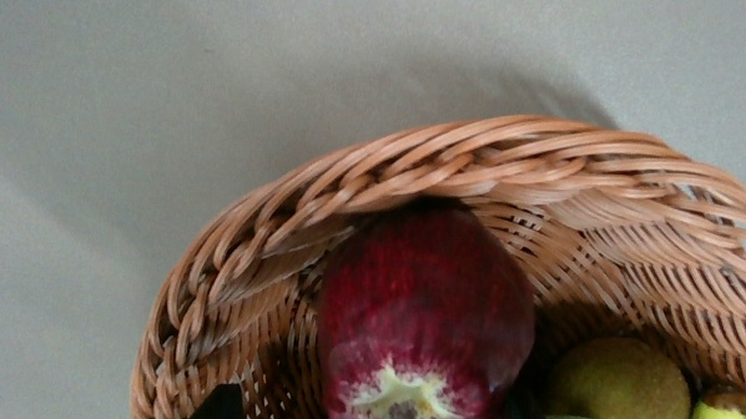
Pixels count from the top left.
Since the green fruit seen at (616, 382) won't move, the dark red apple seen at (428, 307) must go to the right in the image to meet it.
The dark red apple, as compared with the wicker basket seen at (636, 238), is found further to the left in the image.
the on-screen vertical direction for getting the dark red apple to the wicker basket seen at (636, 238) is up
